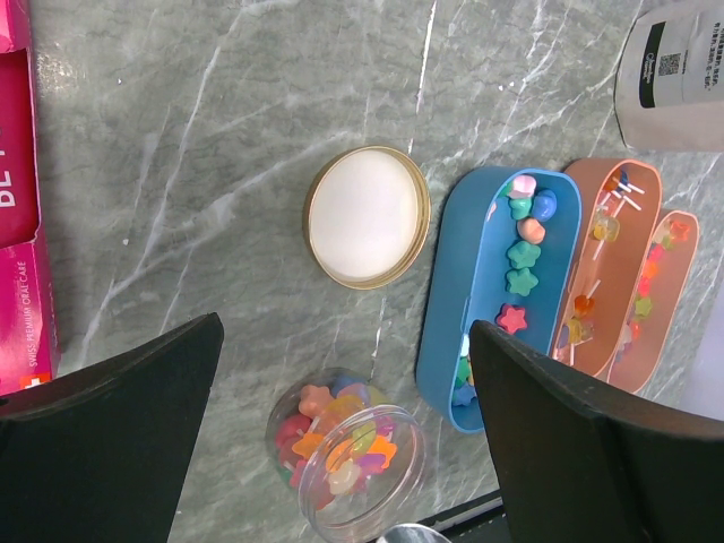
Distance of the lid at (368, 200) from the gripper fingertips? Answer in cm.
13.3 cm, roughly.
